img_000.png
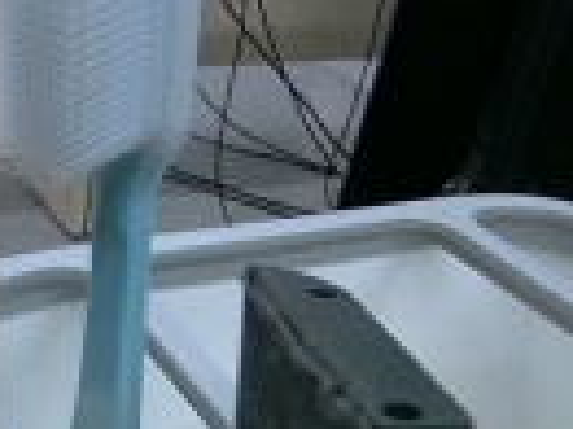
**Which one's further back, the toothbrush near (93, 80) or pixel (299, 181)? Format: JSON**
{"value": "pixel (299, 181)"}

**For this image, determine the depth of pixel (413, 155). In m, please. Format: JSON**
{"value_m": 1.55}

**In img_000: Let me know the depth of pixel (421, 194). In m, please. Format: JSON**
{"value_m": 1.58}

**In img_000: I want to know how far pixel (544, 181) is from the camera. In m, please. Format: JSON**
{"value_m": 1.51}

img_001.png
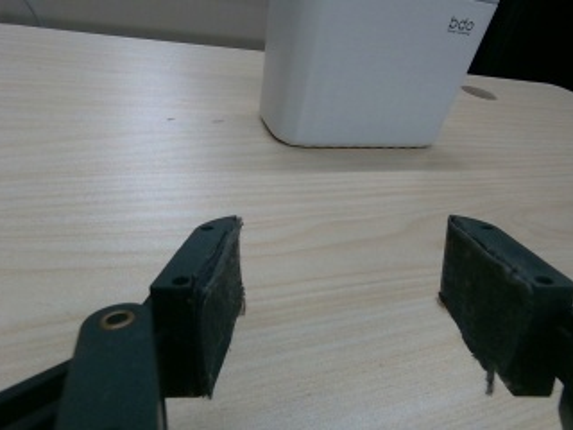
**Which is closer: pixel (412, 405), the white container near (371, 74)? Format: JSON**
{"value": "pixel (412, 405)"}

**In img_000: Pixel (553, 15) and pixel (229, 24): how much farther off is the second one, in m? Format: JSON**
{"value_m": 0.29}

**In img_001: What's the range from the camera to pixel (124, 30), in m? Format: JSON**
{"value_m": 1.43}

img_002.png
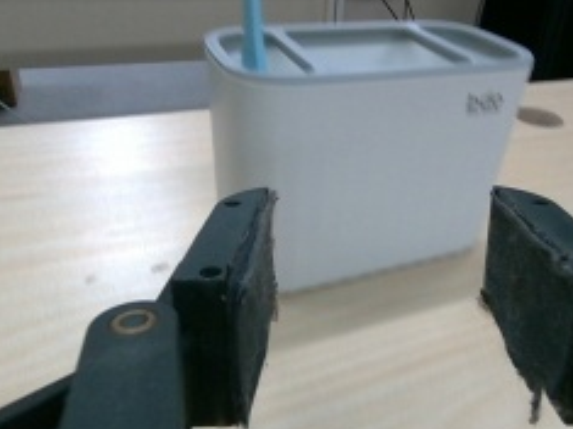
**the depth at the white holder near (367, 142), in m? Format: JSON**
{"value_m": 0.22}

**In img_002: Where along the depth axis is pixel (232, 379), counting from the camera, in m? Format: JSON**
{"value_m": 0.08}

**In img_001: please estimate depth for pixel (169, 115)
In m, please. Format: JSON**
{"value_m": 0.29}

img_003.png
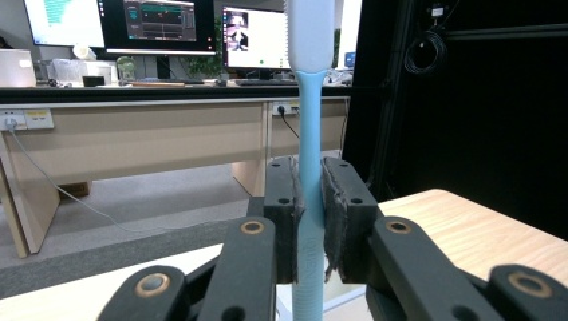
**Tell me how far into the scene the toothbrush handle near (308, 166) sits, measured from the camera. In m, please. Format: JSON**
{"value_m": 0.09}

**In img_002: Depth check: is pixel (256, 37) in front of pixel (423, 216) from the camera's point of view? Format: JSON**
{"value": true}

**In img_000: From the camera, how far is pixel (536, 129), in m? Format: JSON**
{"value_m": 1.45}

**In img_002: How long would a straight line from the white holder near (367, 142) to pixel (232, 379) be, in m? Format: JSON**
{"value_m": 0.16}

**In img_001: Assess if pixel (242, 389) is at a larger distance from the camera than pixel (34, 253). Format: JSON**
{"value": false}

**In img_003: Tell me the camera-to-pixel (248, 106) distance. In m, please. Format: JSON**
{"value_m": 1.58}

